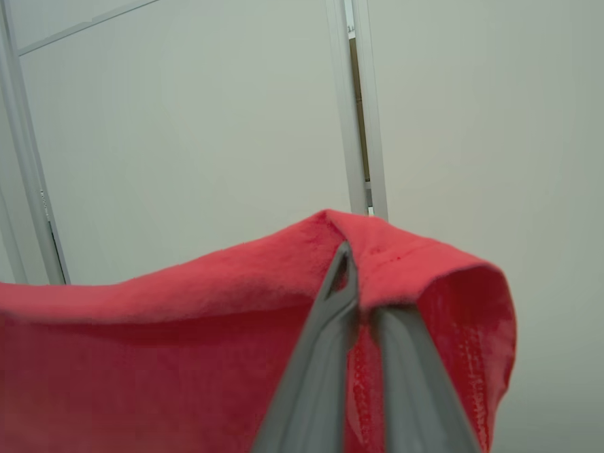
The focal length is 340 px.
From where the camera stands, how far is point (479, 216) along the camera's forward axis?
24.90 inches

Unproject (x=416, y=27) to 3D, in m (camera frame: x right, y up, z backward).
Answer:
(0.226, 0.397, -0.628)

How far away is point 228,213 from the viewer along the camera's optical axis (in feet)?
2.91

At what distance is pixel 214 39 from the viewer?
808 mm

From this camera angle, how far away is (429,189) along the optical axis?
2.185ft

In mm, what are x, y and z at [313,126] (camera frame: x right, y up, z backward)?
(26, 224, -751)

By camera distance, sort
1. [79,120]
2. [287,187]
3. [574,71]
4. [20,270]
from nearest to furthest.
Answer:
1. [574,71]
2. [287,187]
3. [79,120]
4. [20,270]

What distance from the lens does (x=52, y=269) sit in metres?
1.16

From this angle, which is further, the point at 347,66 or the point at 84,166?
the point at 84,166

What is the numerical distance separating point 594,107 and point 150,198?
41.26 inches

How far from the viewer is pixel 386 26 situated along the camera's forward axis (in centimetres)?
65.2

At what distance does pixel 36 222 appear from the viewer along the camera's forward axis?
1.14 m

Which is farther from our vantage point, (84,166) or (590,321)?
(84,166)

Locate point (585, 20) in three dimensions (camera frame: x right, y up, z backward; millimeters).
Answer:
(503, 370, -507)

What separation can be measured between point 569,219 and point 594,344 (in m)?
0.26

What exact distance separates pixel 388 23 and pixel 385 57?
66 millimetres

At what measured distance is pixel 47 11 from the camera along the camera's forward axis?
100.6 centimetres

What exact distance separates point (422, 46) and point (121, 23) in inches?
30.41

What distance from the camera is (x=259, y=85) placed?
0.78 metres

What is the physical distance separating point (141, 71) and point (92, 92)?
0.18 m

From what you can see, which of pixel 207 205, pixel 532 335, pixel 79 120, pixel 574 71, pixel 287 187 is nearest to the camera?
pixel 574 71

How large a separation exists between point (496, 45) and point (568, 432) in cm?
80.8
